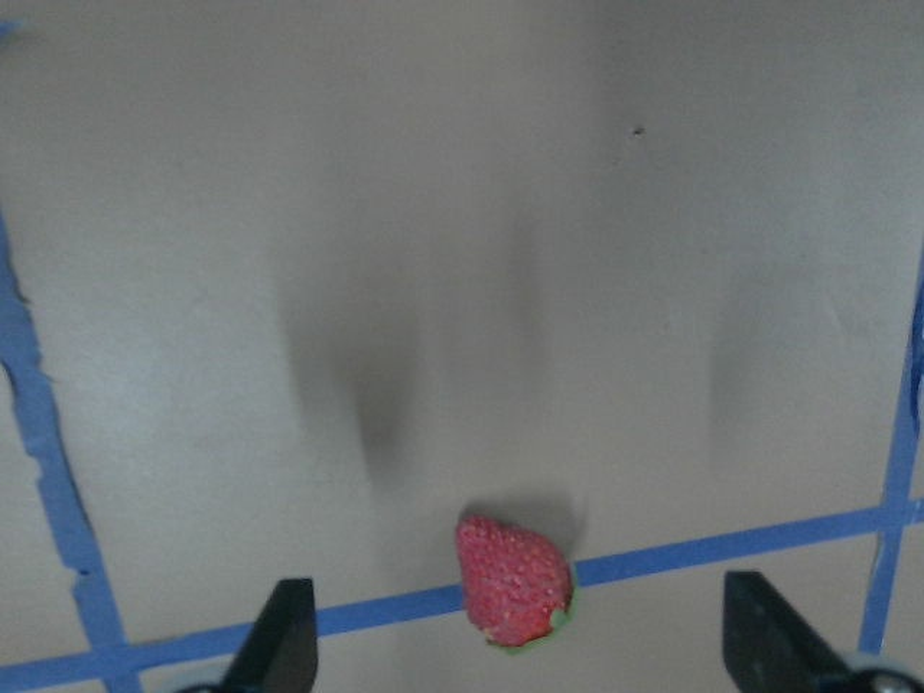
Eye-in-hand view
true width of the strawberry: 0.030 m
